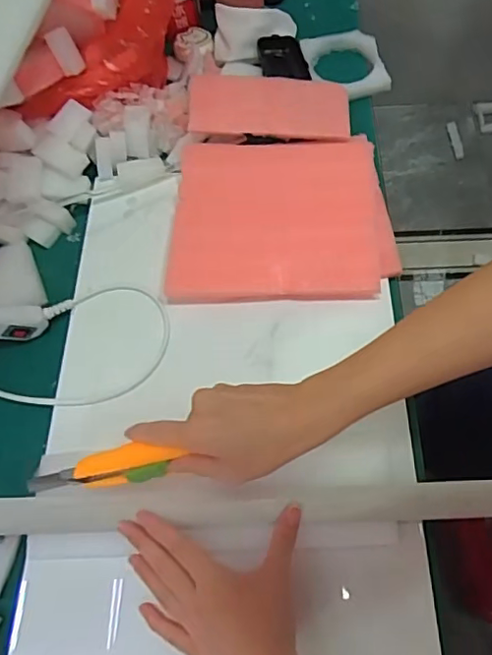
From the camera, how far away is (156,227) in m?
0.569

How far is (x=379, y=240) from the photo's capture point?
0.500 m

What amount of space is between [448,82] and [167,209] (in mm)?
1164

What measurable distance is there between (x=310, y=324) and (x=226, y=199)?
147mm

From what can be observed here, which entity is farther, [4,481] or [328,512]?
[4,481]

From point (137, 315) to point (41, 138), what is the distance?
8.51 inches

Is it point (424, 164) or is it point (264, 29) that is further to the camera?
point (424, 164)

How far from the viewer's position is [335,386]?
1.138 ft

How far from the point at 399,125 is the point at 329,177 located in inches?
43.14

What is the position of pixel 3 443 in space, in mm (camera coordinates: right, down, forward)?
(-199, 93, 505)

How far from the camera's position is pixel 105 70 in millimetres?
563

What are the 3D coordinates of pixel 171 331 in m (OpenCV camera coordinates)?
(-0.065, 0.001, 0.518)

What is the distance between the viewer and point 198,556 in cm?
41.2

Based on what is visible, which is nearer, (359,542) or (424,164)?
(359,542)

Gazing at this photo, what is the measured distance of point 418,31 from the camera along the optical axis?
1.208 m

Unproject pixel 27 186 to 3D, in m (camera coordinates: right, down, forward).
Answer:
(-0.218, -0.145, 0.572)

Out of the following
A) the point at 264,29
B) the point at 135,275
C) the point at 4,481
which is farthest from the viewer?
the point at 264,29

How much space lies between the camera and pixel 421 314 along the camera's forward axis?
0.329 metres

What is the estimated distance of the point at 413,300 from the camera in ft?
4.194

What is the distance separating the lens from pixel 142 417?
493 millimetres

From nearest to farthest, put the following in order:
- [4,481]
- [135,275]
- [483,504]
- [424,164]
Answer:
[483,504], [4,481], [135,275], [424,164]

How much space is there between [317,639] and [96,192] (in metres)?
0.444

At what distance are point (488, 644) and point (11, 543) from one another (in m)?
0.972
